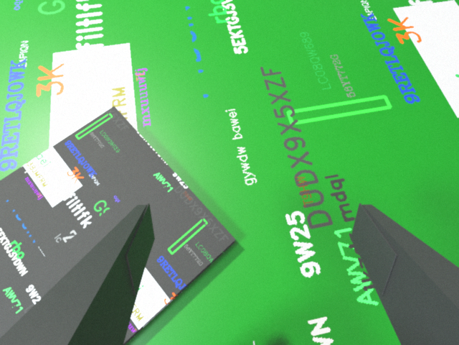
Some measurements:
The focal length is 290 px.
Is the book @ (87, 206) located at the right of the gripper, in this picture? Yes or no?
no
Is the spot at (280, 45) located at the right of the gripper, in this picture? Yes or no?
yes
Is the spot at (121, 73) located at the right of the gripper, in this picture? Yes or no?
no
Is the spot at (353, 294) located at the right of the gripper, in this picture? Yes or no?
yes
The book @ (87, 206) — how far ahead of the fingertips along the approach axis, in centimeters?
8 cm in the pointing direction.
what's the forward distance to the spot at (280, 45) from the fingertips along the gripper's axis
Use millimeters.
221 mm forward.
